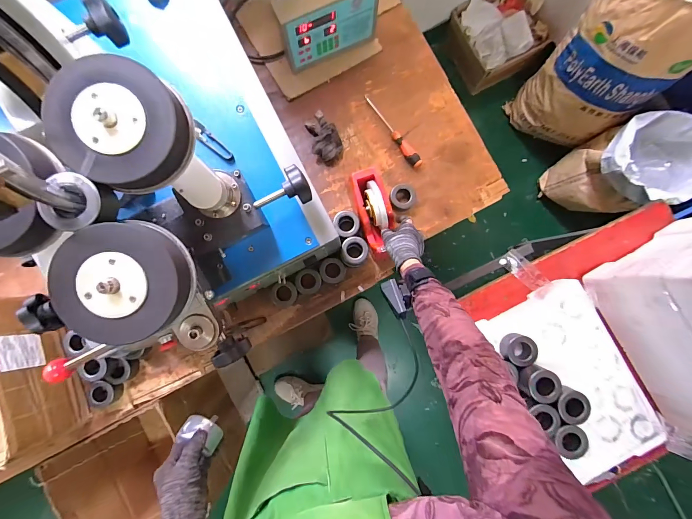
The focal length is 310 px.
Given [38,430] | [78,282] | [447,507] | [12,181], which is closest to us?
[447,507]

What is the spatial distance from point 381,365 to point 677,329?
0.734 metres

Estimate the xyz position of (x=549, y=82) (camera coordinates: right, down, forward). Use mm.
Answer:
(767, -669, 1165)

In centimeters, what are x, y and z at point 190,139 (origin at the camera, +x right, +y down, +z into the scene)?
(-18.5, -14.2, 36.7)

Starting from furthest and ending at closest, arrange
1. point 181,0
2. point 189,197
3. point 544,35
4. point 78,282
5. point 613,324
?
point 544,35 → point 613,324 → point 181,0 → point 189,197 → point 78,282

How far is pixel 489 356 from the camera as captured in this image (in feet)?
1.266

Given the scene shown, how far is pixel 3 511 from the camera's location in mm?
1301

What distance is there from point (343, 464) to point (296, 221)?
0.408 m

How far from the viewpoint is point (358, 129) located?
777mm

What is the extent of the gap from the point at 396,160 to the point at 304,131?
243mm

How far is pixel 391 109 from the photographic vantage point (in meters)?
0.787

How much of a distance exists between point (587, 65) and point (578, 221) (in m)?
0.568

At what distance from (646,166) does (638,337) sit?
0.866m

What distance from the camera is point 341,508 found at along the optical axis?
0.312 meters

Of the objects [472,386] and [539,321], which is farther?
[539,321]

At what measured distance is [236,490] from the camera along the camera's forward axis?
577mm

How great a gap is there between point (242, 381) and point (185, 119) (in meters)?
1.147

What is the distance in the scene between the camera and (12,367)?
1.926ft

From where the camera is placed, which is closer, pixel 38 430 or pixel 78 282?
pixel 78 282

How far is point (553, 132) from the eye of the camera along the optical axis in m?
1.261

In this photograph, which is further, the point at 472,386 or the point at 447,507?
the point at 472,386

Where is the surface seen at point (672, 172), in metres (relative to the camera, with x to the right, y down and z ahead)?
(1.162, -0.310, 1.100)

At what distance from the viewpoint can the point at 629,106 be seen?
1046 mm
